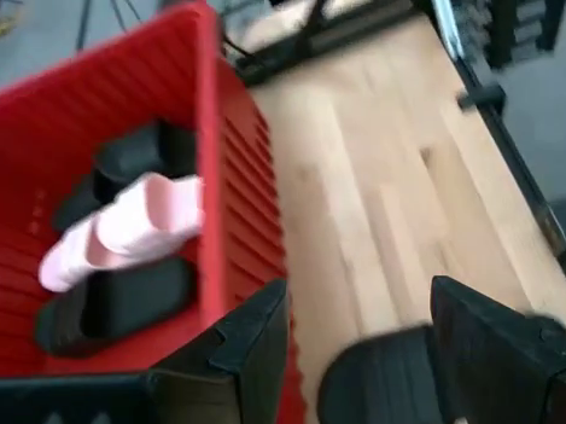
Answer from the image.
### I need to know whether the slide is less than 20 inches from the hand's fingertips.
Yes.

